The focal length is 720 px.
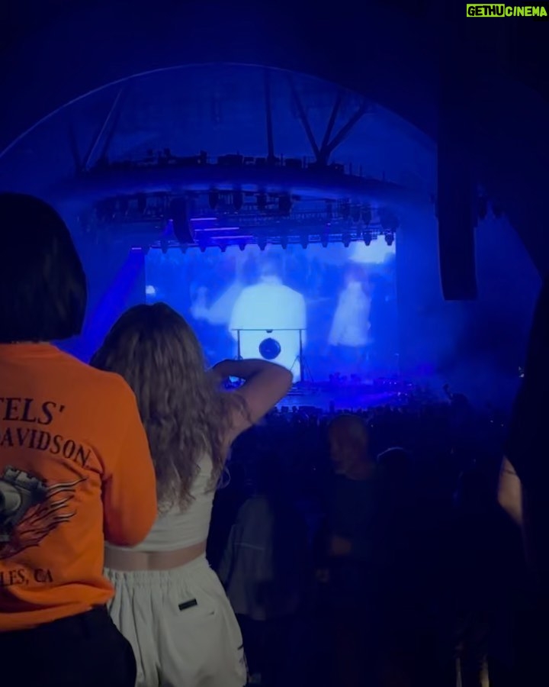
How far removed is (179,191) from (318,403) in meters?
5.19

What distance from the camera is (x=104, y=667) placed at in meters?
1.38

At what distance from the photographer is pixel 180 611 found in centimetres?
183

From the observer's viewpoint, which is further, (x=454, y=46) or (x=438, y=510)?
(x=454, y=46)

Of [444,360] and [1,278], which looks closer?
[1,278]

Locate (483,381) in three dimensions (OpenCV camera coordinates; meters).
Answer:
(3.34, 0.60, 11.55)

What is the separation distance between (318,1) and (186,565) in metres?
3.92

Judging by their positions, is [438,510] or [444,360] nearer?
[438,510]

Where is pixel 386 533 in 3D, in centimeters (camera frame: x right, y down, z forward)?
(45, 77, 295)

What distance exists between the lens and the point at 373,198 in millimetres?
9961

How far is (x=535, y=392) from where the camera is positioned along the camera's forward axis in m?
1.63

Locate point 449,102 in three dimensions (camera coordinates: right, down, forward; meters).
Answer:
(1.14, -1.57, 4.72)

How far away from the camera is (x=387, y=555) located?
9.55 ft

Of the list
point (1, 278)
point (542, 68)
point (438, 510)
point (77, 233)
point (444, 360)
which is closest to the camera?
point (1, 278)

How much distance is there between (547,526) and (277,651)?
1.93 metres

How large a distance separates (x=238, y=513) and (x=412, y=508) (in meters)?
0.74

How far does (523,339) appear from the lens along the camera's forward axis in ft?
33.8

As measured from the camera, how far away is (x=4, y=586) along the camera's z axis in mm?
1339

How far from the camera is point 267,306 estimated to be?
1573cm

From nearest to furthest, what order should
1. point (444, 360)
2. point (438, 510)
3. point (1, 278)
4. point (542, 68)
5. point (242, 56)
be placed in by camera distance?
point (1, 278) < point (438, 510) < point (542, 68) < point (242, 56) < point (444, 360)

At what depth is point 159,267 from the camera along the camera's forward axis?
16438mm

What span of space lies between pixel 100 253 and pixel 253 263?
154 inches

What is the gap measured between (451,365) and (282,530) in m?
10.2
